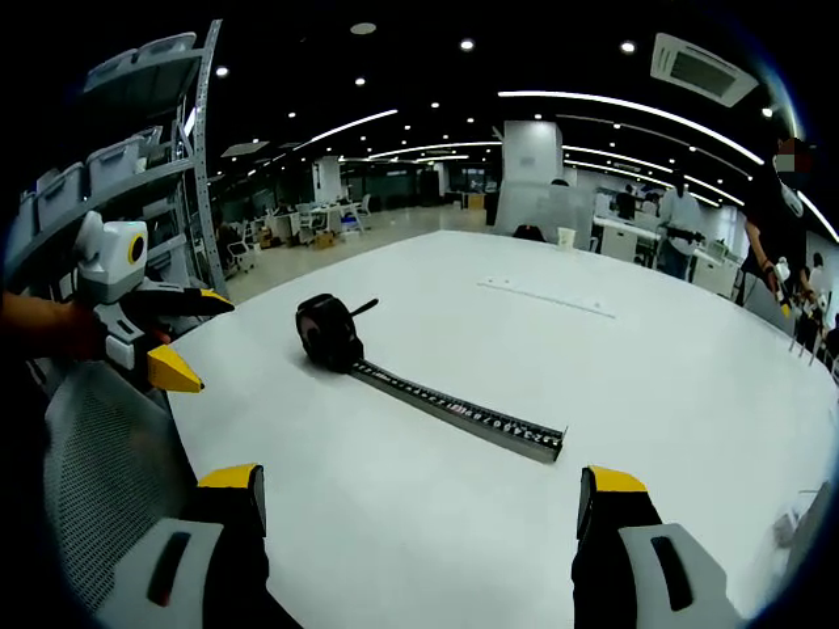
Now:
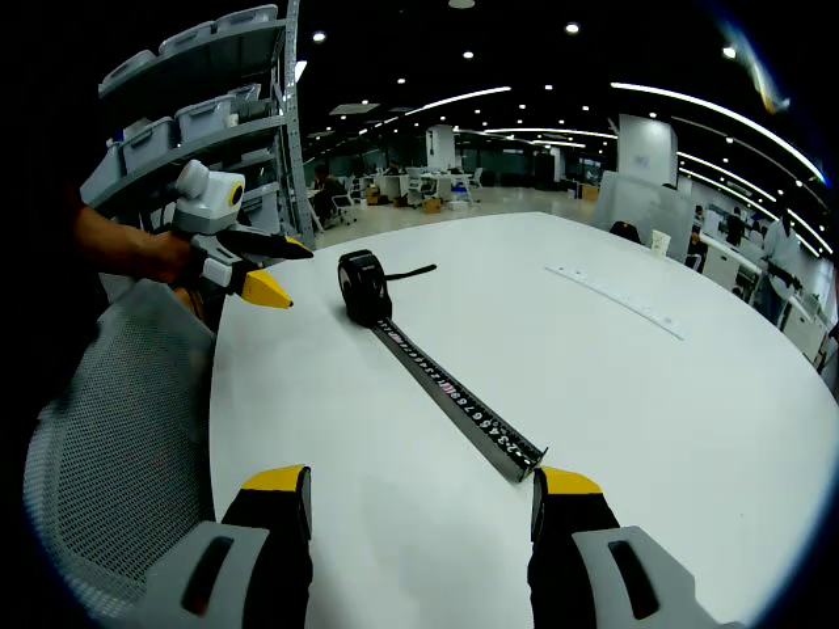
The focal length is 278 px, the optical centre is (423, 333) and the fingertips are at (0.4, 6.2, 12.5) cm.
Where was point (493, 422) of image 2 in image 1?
[512, 424]
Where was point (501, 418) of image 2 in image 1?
[517, 418]
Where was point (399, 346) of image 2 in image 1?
[389, 384]
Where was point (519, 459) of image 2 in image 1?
[547, 444]
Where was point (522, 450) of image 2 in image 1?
[546, 436]
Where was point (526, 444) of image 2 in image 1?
[547, 431]
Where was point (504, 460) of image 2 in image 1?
[535, 450]
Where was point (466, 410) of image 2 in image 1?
[485, 423]
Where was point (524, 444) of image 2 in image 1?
[546, 432]
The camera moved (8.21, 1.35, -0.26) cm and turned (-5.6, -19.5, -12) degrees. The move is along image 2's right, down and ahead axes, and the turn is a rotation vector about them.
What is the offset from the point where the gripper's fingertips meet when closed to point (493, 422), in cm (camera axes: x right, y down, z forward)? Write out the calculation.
Same point in image 1: (512, 424)
Lens distortion: small
Without the rotation = (512, 424) rotated by (5.6, 19.5, 12) degrees = (605, 437)
Parallax in x = 605 - 493 = 112 px
Pixels from centre = 605 - 423 = 182 px
Depth = (focal length × move right - pixels from centre × move ahead) / parallax = (278 × 8.21 - 182 × (-0.26)) / 112 = (2282.38 - (-47.32)) / 112 = 2329.7 / 112 = 20.8 cm
Right of the camera ≈ 5.5 cm
Down from the camera ≈ 7.1 cm
From the fingertips = (right, down, depth) - fingertips = (5.5, 7.1, 20.8) - (0.4, 6.2, 12.5) = (5.1, 0.9, 8.3) cm
Would closing now pinch that exact spot? no
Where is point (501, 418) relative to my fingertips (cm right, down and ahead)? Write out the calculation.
Same point in image 1: (517, 418)
Lens distortion: small
Without the rotation = (517, 418) rotated by (5.6, 19.5, 12) degrees = (613, 433)
Parallax in x = 613 - 501 = 112 px
Pixels from centre = 613 - 423 = 190 px
Depth = (focal length × move right - pixels from centre × move ahead) / parallax = (278 × 8.21 - 190 × (-0.26)) / 112 = (2282.38 - (-49.4)) / 112 = 2331.78 / 112 = 20.8 cm
Right of the camera ≈ 6.2 cm
Down from the camera ≈ 6.8 cm
From the fingertips = (right, down, depth) - fingertips = (6.2, 6.8, 20.8) - (0.4, 6.2, 12.5) = (5.8, 0.6, 8.3) cm
Would closing now pinch that exact spot? no
